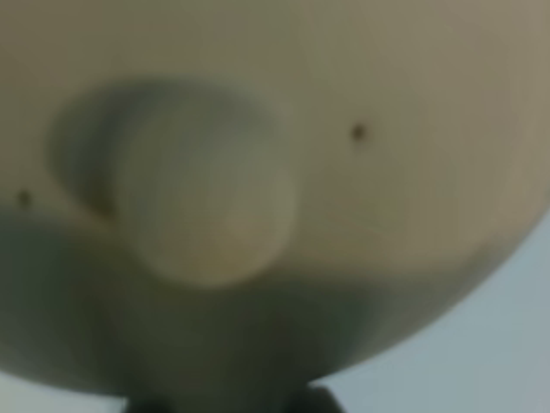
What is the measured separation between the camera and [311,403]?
0.371 feet

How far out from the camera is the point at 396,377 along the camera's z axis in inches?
19.31

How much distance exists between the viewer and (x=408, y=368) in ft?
1.600

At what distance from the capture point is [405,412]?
0.504 meters
